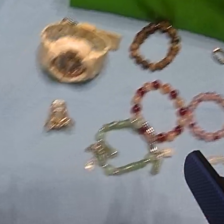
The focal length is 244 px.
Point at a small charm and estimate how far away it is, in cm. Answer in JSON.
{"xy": [57, 115], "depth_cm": 20.1}
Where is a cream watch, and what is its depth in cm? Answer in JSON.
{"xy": [71, 56], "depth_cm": 19.9}
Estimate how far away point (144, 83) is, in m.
0.232
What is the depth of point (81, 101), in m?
0.215
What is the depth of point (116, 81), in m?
0.230
